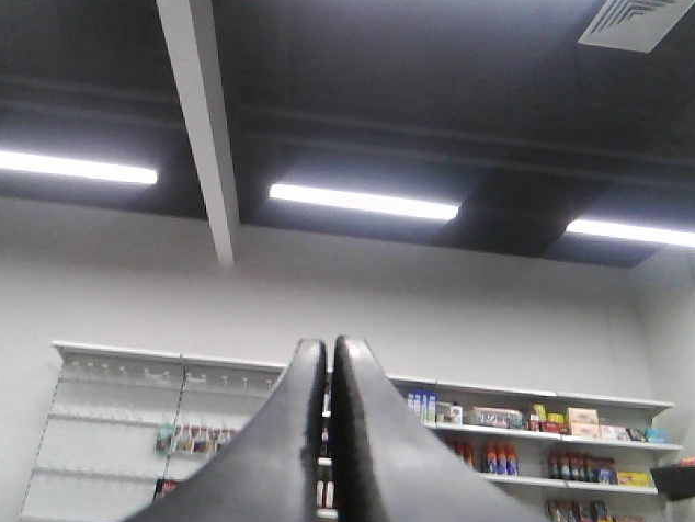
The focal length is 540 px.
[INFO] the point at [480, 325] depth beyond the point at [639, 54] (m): 1.33
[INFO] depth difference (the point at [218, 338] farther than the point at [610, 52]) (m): 1.03
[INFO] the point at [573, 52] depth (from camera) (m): 3.41
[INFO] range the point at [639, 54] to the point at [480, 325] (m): 2.37
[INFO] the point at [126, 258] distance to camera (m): 4.69
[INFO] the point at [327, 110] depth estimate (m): 3.94
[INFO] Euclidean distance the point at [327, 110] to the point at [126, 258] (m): 2.21
